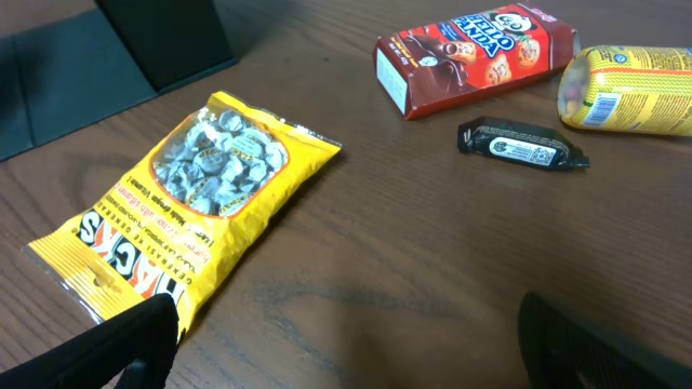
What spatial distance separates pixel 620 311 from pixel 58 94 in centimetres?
45.5

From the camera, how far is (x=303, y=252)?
0.713ft

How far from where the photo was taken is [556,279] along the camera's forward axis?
7.87 inches

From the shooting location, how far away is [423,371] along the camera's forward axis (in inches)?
6.96

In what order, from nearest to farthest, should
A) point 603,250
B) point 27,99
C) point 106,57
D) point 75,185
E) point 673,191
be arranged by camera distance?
1. point 603,250
2. point 673,191
3. point 75,185
4. point 27,99
5. point 106,57

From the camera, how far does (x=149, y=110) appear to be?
0.987 ft

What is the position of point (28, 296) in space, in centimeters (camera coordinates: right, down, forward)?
(-19.0, 6.3, 21.0)

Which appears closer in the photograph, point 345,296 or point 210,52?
point 345,296

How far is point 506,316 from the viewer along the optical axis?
19.0cm

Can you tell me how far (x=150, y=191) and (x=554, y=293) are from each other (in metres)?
0.248

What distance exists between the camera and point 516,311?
191 millimetres

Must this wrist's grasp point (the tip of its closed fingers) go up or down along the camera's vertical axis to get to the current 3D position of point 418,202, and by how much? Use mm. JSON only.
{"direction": "up", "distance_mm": 28}

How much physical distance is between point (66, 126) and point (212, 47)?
0.457ft

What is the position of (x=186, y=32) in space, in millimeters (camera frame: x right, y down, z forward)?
(-131, -134, 292)

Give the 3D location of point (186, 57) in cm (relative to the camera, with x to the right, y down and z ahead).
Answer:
(-13.7, -11.9, 30.5)

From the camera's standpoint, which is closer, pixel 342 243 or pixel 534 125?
pixel 342 243

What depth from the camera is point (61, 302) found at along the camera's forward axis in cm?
20.7

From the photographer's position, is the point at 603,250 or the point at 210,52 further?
the point at 210,52

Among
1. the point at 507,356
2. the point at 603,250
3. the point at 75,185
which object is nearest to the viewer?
the point at 507,356

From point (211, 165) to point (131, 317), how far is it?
161 millimetres

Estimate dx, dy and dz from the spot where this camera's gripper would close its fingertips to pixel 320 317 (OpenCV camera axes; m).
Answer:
(-0.012, 0.034, 0.100)

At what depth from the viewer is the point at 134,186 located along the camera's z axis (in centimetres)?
22.4

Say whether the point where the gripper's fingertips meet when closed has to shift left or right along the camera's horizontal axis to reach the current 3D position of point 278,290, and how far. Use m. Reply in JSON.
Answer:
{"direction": "left", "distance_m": 0.037}

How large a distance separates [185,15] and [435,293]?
0.928 ft

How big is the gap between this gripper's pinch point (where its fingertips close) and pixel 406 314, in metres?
0.109

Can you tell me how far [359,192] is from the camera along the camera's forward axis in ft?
0.791

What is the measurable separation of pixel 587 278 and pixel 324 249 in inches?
6.04
